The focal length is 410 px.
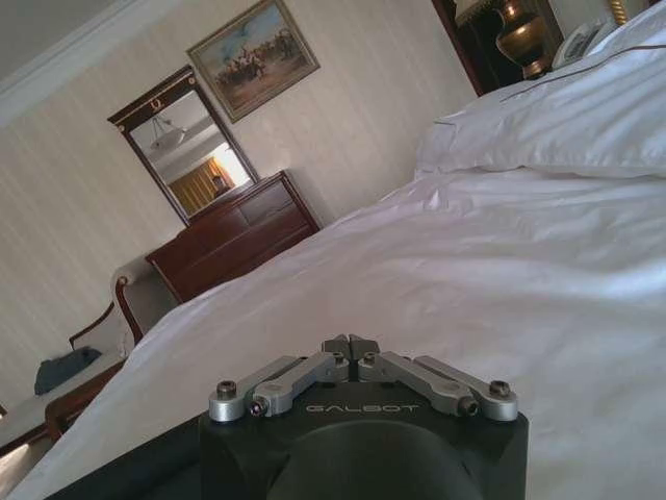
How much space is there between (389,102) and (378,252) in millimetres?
2679

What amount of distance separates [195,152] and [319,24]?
4.351 feet

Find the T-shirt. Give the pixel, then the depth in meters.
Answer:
(66, 371), 3.144 meters

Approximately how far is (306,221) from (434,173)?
66.22 inches

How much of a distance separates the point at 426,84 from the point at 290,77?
1022 millimetres

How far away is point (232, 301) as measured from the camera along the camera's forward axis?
41.60 inches

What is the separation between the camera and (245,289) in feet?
3.634

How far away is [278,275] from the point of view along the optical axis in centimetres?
103.7

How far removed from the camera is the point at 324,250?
1045 millimetres

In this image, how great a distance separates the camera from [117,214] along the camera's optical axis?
10.601ft

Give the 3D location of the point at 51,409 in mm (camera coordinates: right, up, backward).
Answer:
(-1040, -585, -1524)

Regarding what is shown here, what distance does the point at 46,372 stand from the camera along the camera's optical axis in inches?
123.77

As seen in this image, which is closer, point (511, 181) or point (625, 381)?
point (625, 381)

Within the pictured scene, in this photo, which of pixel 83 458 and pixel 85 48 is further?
pixel 85 48

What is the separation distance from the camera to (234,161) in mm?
3146

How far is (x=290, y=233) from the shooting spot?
285.7cm

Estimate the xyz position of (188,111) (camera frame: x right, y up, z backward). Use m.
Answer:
(-1.046, 1.064, -3.051)
